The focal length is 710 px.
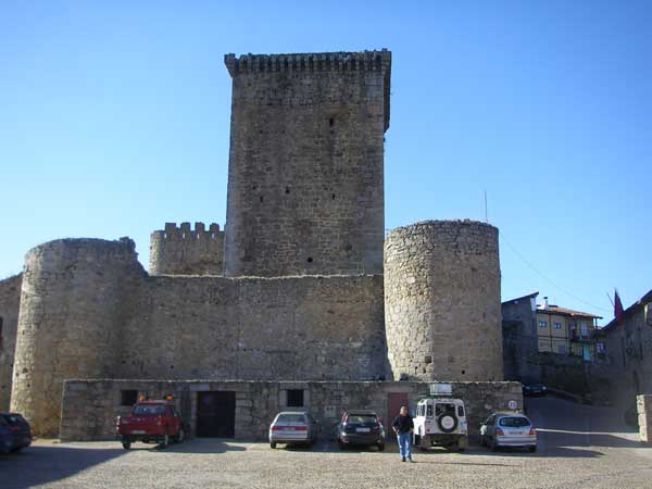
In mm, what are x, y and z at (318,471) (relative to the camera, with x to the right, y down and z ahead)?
(-133, 4266, 13367)

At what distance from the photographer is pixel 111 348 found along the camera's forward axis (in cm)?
2284

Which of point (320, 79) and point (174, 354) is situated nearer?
point (174, 354)

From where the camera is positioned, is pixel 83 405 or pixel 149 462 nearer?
pixel 149 462

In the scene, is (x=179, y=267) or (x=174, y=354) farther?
(x=179, y=267)

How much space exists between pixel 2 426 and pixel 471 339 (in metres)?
12.0

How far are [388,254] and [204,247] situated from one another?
17.0 m

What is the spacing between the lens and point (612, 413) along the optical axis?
97.2 ft

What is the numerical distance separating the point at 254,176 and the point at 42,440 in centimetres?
1240

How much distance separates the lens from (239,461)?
48.3ft

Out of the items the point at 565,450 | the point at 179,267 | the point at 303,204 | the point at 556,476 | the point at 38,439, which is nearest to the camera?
the point at 556,476

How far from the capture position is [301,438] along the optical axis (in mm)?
17188

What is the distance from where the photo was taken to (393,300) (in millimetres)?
21000

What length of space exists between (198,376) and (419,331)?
24.4 ft

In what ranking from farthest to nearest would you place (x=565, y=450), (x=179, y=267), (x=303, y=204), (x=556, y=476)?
(x=179, y=267) → (x=303, y=204) → (x=565, y=450) → (x=556, y=476)

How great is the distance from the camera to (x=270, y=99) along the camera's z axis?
2878 cm

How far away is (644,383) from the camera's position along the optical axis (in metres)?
32.0

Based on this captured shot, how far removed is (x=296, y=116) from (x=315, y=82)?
167 centimetres

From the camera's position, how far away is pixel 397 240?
21.1m

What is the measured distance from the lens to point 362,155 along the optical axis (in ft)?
91.4

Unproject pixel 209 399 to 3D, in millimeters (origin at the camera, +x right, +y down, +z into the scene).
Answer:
(-3265, 4329, 19844)

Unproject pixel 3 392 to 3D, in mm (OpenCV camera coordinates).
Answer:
(-11893, 5475, 26203)

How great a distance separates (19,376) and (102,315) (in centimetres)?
320
